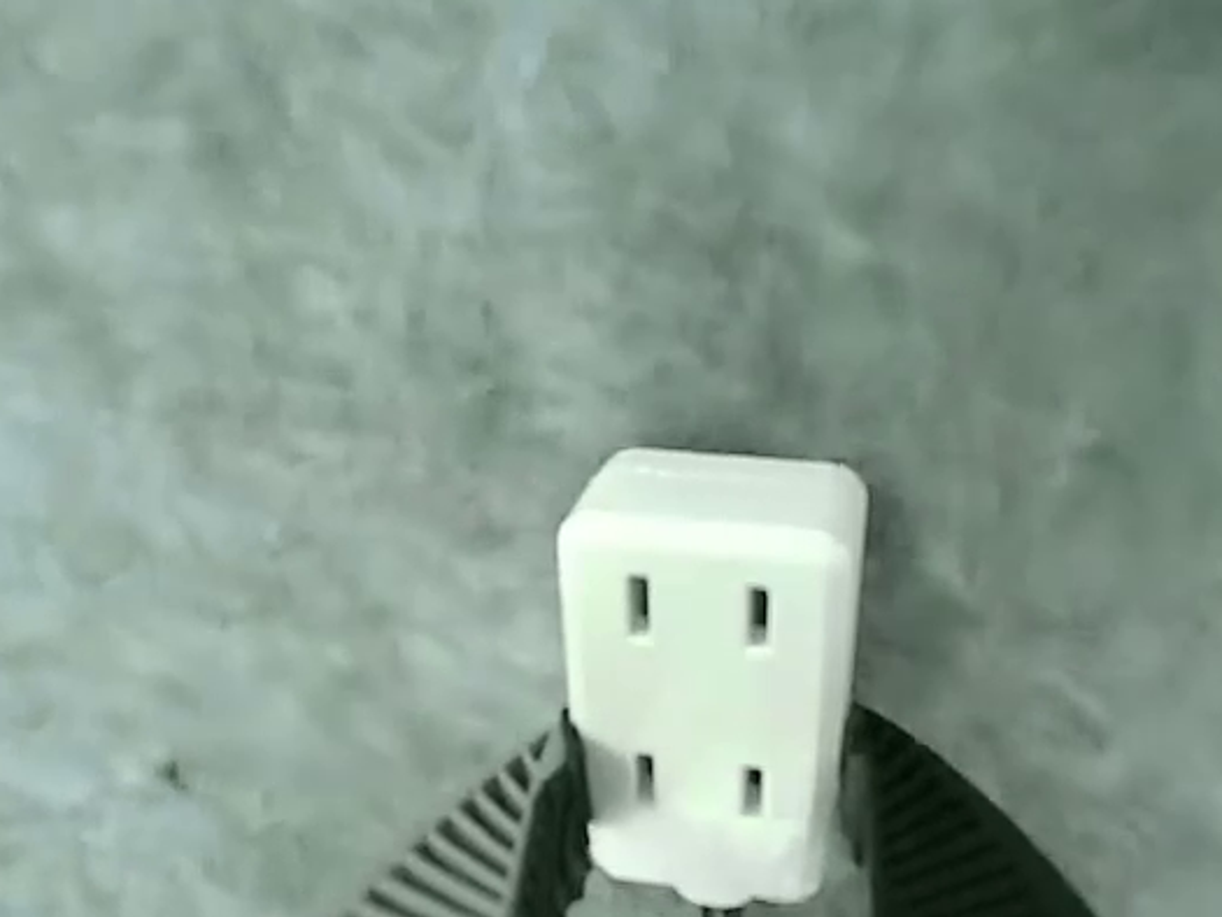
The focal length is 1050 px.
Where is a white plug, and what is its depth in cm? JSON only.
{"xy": [711, 569], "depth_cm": 10.0}
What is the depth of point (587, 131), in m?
0.100
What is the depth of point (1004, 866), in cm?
9.6
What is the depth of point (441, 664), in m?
0.126
